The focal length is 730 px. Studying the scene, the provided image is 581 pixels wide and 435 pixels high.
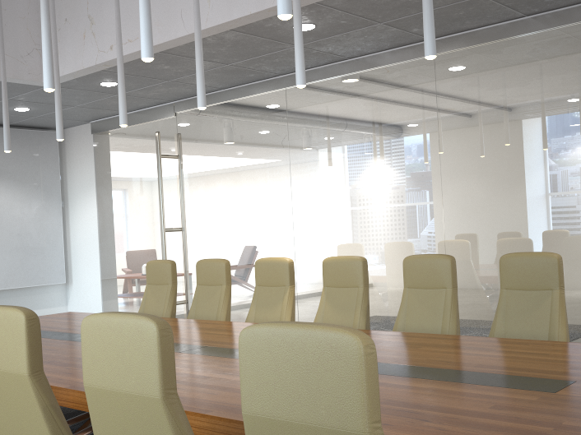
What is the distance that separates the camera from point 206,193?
9.72 m

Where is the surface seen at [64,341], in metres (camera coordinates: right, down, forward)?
(-1.72, 0.94, 5.50)

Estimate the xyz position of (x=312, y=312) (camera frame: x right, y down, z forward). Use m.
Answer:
(0.26, 1.12, 8.60)

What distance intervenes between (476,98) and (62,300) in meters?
7.74

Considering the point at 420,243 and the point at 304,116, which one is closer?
the point at 420,243

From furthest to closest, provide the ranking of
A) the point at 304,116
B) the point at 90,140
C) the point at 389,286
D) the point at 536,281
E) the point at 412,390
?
the point at 90,140 → the point at 304,116 → the point at 389,286 → the point at 536,281 → the point at 412,390

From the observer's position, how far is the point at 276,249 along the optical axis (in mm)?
8951

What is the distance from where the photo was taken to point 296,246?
28.7ft

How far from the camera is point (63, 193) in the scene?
11990mm

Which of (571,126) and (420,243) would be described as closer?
(571,126)

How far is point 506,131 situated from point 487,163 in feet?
1.16

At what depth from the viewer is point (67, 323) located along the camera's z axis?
669cm

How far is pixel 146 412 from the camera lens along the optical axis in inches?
92.7

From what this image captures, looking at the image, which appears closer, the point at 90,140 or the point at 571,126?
the point at 571,126

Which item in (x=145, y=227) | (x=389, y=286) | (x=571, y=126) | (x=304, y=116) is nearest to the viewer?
(x=571, y=126)

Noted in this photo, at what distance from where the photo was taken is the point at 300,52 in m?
5.00

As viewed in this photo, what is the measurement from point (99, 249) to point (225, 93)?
140 inches

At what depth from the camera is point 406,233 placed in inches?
305

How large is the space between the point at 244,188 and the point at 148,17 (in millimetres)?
5334

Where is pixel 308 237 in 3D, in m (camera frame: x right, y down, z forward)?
(0.21, 0.23, 8.62)

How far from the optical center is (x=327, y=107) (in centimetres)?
839

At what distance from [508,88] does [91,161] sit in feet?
22.5

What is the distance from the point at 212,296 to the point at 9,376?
13.8ft
